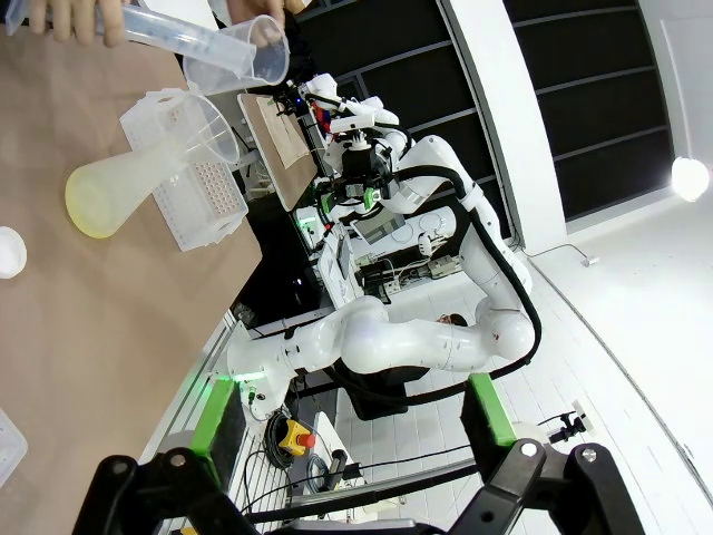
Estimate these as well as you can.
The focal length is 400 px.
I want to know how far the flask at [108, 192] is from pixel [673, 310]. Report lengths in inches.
155.1
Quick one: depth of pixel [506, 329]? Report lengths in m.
0.811
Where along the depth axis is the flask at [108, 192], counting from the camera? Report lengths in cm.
41.4
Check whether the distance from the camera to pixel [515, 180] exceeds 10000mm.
Nope.
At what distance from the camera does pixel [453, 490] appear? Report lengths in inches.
90.7
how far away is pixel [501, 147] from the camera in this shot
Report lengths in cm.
446.9
